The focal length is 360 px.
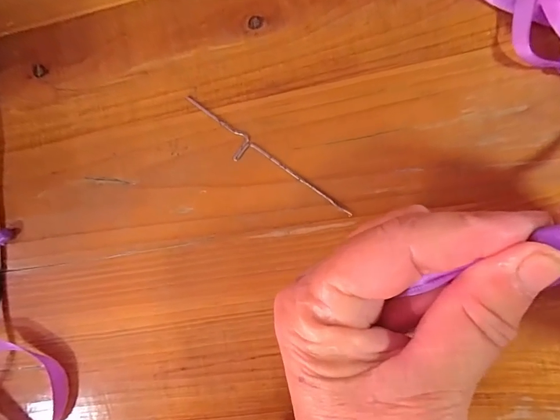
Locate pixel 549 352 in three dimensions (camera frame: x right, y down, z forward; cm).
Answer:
(14.4, 7.6, 18.5)

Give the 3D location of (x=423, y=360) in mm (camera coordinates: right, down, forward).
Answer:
(40, 42, 99)

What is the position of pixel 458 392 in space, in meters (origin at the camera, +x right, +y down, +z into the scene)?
(0.050, 0.051, 0.098)

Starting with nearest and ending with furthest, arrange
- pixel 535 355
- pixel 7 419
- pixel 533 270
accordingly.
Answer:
pixel 533 270 → pixel 535 355 → pixel 7 419

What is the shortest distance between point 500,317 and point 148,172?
0.210 m

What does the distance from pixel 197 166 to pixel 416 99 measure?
13.6 centimetres

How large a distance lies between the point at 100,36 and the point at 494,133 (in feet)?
0.830

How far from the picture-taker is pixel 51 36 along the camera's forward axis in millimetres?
256

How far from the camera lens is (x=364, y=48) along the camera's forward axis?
20.9 centimetres

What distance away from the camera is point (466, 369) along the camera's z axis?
9.8 centimetres

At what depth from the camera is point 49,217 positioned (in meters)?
0.253

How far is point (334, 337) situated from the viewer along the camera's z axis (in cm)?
10.8

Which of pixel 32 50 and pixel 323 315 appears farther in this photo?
pixel 32 50

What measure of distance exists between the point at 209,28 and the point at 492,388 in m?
0.272

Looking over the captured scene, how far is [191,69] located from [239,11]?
0.047 meters

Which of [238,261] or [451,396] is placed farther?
[238,261]

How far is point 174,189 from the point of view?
234 millimetres

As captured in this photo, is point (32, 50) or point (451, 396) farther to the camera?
point (32, 50)

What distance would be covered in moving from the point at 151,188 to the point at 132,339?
97mm

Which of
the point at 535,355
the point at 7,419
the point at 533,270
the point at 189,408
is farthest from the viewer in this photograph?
the point at 7,419

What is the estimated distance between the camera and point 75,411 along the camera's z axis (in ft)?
0.809

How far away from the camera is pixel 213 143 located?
227 millimetres

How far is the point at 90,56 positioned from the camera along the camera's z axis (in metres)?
0.252
